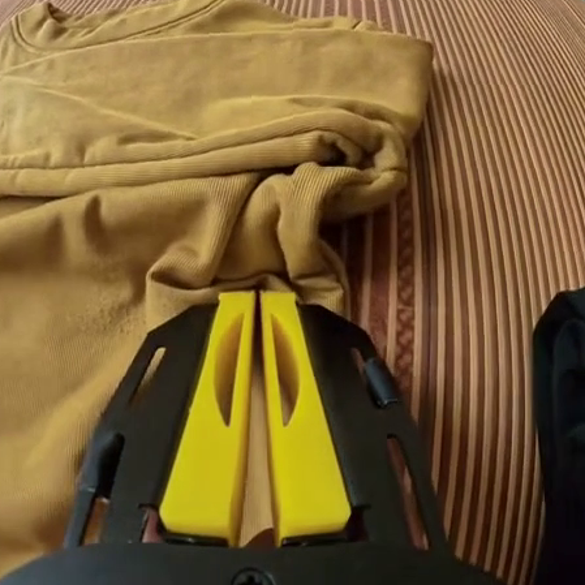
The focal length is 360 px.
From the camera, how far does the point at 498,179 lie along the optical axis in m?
0.198

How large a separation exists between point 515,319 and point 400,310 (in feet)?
0.203

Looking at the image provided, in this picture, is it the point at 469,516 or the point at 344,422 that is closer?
the point at 344,422

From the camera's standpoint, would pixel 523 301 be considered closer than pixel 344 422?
No

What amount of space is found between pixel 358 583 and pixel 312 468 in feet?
0.087

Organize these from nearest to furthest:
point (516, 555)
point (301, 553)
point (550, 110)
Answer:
point (301, 553)
point (516, 555)
point (550, 110)

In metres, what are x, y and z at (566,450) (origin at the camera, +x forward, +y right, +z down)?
(0.113, 0.109, 0.059)

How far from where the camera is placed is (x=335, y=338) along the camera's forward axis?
10.1 centimetres

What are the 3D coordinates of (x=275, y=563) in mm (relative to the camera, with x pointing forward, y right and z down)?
(45, -2, 40)

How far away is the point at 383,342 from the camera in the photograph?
0.158 meters

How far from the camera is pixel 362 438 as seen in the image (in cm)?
7.4

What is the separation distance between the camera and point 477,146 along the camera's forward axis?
0.683 ft

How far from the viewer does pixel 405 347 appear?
0.157 meters

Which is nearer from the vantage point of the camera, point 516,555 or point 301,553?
point 301,553

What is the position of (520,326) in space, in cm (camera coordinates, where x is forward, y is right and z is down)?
(16.2, 11.3, 1.6)

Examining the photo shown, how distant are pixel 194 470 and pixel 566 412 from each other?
0.138 m

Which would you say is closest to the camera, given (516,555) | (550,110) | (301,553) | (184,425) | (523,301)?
(301,553)

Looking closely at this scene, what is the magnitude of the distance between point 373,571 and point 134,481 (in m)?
0.046

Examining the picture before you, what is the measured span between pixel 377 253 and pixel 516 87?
0.705 feet

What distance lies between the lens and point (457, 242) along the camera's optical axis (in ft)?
0.587

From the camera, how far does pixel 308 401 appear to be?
3.23 inches

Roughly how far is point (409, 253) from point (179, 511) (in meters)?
0.153

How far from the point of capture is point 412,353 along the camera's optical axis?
0.156 m
